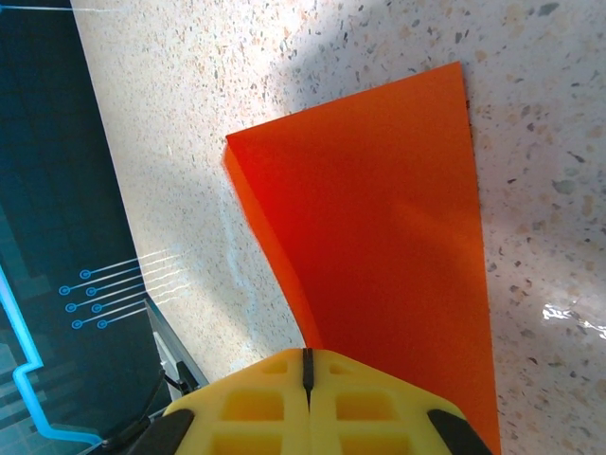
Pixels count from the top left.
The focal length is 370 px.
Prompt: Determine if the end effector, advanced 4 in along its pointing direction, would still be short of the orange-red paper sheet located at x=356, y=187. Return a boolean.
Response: false

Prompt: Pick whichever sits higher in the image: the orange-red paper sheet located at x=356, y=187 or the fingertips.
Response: The orange-red paper sheet located at x=356, y=187 is higher in the image.

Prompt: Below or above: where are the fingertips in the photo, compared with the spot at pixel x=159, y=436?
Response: In the photo, the fingertips are above the spot at pixel x=159, y=436.

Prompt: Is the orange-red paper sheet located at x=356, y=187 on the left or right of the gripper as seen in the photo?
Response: The answer is right.

